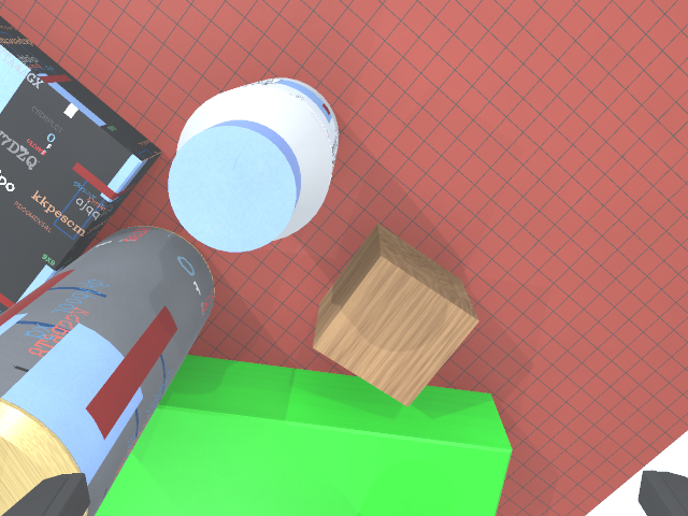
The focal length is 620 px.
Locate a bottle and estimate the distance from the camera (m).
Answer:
(254, 165), 0.142 m

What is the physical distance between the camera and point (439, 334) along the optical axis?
0.22m

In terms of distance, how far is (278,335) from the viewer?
0.26 metres

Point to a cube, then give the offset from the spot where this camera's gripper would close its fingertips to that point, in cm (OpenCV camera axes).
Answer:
[393, 316], offset (1.5, -1.2, 12.5)

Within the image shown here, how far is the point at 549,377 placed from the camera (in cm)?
26.8

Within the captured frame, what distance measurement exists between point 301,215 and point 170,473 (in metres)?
0.13

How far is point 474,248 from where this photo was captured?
250 mm

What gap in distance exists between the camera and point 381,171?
0.791 ft

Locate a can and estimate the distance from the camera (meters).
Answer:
(96, 358), 0.157 meters

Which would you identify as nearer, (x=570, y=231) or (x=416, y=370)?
(x=416, y=370)

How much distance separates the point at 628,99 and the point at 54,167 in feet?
0.69

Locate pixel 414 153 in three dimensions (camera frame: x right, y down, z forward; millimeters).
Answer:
(27, -41, 238)

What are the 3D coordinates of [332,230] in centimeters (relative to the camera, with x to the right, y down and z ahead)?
(-0.5, -1.1, 24.9)

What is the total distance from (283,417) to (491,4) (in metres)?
0.17

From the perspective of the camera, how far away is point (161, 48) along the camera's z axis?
0.23 metres

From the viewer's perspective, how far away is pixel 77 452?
134mm

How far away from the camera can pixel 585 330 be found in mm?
260

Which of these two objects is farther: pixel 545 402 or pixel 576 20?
pixel 545 402

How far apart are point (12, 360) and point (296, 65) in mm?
143

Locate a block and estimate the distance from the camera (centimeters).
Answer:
(310,448), 23.2 centimeters
